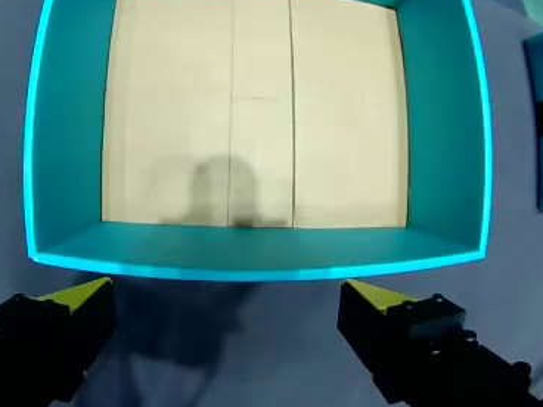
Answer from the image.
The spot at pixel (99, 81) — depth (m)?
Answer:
0.278
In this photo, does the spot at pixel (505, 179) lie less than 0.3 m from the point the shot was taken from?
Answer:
no
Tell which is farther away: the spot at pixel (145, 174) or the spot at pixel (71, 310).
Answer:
spot at pixel (145, 174)
